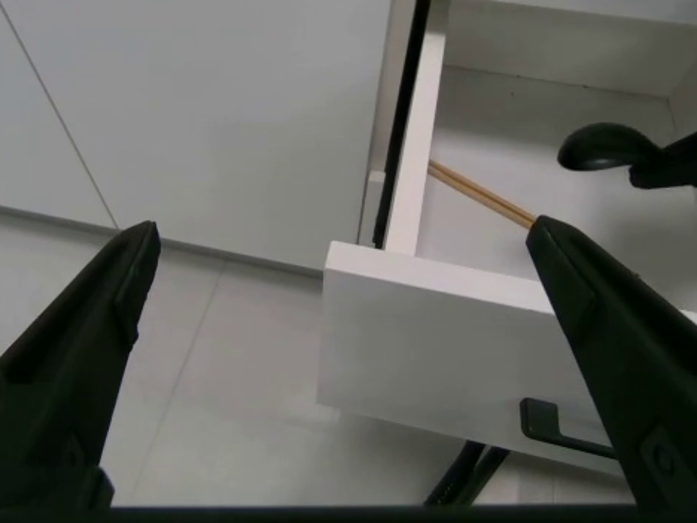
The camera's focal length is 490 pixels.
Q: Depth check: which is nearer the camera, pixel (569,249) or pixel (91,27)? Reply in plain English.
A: Between pixel (569,249) and pixel (91,27), the lens is nearest to pixel (569,249).
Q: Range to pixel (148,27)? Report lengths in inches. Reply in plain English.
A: From the lens, pixel (148,27) is about 18.5 inches away.
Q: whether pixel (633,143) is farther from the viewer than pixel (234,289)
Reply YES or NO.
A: NO
